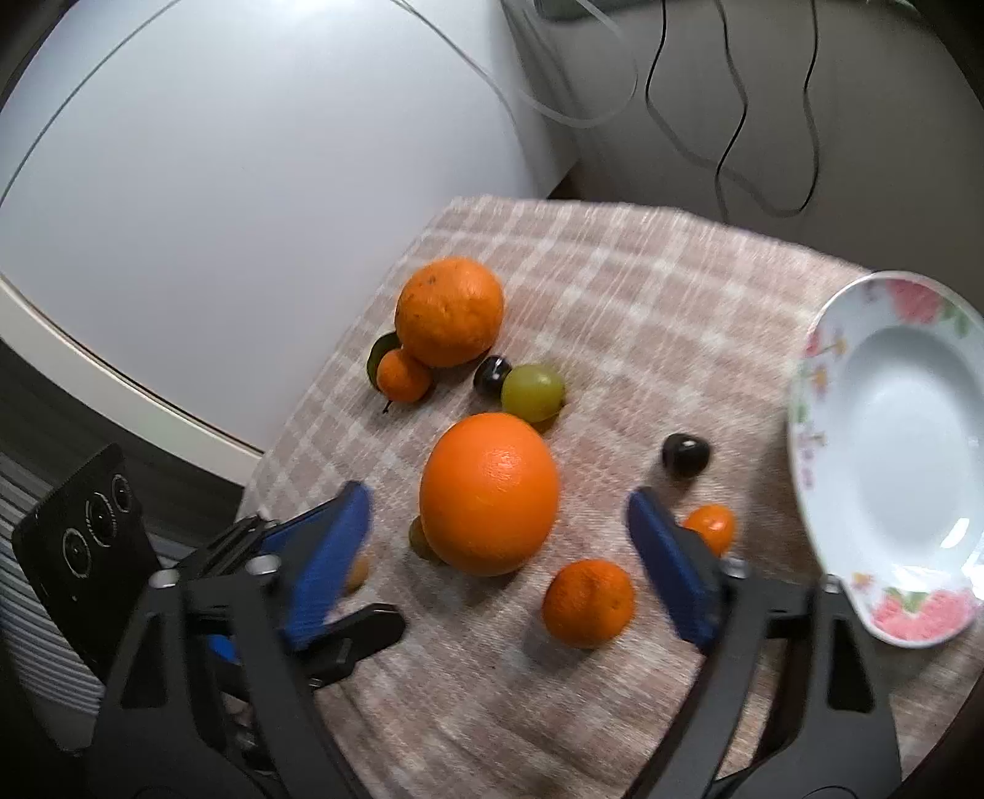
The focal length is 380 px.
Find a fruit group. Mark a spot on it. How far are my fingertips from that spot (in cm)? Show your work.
Where the fingertips would meet: at (497, 492), depth ≈ 12.9 cm
Fruit group: at (490, 484), depth ≈ 14.3 cm
Ahead = object depth - fingertip depth = 14.3 - 12.9 = 1.4 cm
Right of the fingertips ≈ -0.3 cm
Down from the fingertips ≈ 0.0 cm
Straight-line distance = √(ahead² + right² + down²) = √(1.4² + (-0.3)² + 0.0²) = 1.4 cm
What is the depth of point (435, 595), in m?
0.18
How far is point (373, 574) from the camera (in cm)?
20.3
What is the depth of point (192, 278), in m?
0.24
